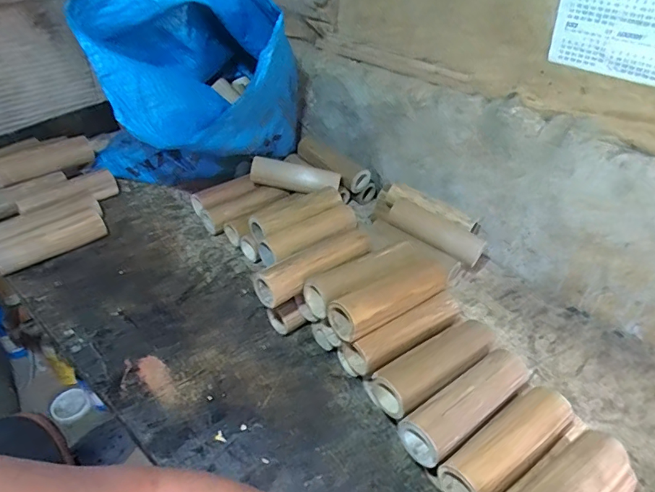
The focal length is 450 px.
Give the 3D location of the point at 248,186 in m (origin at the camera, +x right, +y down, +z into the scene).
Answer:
(-0.163, -0.122, 0.928)

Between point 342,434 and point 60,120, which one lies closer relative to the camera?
point 342,434

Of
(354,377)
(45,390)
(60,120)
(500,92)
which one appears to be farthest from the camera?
(45,390)

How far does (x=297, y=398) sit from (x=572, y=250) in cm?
54.6

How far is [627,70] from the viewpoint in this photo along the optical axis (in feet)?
2.180

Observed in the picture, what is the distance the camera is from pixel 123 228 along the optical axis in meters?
0.884

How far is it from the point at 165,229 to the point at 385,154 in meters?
0.490

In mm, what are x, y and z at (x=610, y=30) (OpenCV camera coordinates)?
(408, -311, 652)

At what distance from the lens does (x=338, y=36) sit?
1030 mm

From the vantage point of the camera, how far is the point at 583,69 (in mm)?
709

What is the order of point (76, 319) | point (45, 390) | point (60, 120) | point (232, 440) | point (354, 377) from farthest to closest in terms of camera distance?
point (45, 390) → point (60, 120) → point (76, 319) → point (354, 377) → point (232, 440)

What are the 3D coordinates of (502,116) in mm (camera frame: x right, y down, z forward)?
(315, -233, 814)

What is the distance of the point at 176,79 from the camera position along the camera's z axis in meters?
0.782

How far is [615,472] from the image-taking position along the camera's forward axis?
481 mm

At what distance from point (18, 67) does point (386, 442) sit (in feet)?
3.253

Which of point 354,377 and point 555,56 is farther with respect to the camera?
point 555,56

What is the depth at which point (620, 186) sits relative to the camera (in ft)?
2.360

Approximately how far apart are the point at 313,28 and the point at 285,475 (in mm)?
901

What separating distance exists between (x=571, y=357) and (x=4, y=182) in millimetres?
1061

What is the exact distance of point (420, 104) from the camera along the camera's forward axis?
0.894 m

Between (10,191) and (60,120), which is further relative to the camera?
(60,120)

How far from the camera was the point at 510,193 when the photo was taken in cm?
83.6

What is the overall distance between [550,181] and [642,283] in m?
0.225
